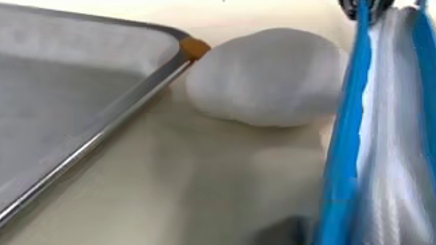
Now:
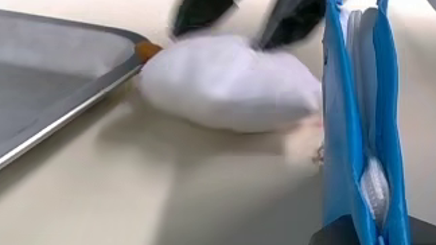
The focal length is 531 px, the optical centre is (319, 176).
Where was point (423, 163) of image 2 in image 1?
out of view
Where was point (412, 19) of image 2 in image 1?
out of view
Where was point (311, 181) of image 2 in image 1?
hidden
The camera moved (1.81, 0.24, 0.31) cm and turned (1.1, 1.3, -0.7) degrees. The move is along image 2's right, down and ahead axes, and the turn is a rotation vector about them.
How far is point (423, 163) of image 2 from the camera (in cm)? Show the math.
Match in image 1: out of view, so can't triangulate
Depth by eye ≈ 25.4 cm
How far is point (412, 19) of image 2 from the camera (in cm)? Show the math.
Match in image 1: out of view, so can't triangulate
Depth by eye ≈ 46.2 cm
